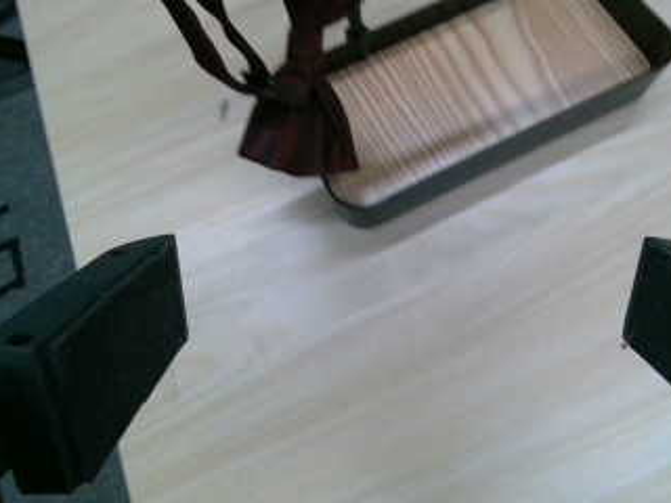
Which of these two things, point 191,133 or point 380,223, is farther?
point 191,133

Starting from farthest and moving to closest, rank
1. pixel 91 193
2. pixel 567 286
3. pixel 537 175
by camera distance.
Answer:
pixel 91 193
pixel 537 175
pixel 567 286

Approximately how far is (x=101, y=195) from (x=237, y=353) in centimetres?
13.2

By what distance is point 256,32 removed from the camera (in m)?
0.31

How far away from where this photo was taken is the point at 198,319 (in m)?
0.25

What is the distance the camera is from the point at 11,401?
0.06 metres

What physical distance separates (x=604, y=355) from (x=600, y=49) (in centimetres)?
17.4

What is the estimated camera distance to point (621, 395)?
204 millimetres

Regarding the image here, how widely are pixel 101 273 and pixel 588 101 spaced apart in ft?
0.77

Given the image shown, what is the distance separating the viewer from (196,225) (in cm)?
26.8

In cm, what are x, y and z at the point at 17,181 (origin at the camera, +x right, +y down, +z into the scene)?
(-71.3, -15.8, 108.3)

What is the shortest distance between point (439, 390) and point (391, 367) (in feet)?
0.09

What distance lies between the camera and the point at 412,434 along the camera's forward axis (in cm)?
21.4

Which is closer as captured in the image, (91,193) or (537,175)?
(537,175)

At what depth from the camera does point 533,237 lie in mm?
233

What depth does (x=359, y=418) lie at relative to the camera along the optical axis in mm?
221

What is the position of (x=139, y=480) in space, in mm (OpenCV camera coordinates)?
(-95, 112, 230)

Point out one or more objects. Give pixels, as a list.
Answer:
- dark red bow tie (296, 130)
